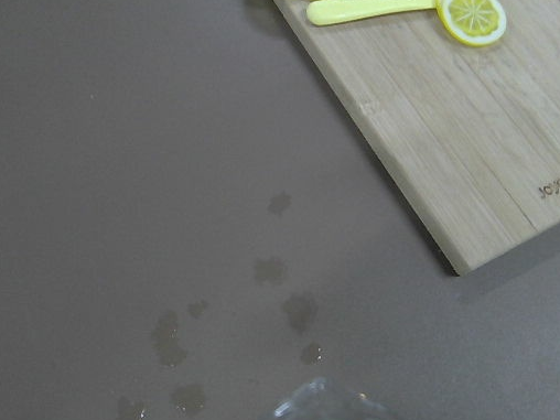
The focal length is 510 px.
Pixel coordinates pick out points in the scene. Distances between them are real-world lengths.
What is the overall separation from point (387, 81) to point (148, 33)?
200mm

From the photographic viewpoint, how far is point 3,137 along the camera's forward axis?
0.37m

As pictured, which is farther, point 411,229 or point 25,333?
point 411,229

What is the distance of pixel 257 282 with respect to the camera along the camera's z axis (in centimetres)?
34.7

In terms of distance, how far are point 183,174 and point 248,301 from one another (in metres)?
0.11

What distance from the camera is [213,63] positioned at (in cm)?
42.0

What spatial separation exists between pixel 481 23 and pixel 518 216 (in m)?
0.17

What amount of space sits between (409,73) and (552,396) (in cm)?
25.9

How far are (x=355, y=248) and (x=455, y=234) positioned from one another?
0.07 meters

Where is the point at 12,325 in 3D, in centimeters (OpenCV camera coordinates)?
(-16.8, 7.3, 31.8)

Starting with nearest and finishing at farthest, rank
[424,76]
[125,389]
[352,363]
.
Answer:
[125,389] < [352,363] < [424,76]

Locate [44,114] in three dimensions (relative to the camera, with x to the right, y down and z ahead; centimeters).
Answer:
(-17.7, -7.2, 38.3)

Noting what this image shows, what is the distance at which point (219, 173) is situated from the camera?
0.38 meters

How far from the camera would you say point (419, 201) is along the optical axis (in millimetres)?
372

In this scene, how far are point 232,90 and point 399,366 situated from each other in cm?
24.3

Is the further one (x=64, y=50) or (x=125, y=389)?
(x=64, y=50)

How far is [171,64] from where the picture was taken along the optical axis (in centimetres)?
41.5

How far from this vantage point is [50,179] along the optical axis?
362mm

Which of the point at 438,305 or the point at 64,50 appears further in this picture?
the point at 64,50

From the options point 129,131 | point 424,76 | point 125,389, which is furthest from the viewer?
point 424,76

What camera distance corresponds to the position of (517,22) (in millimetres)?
452

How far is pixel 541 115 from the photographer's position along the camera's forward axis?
412 mm

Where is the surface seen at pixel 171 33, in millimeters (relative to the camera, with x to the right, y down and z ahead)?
(-90, -147, 428)
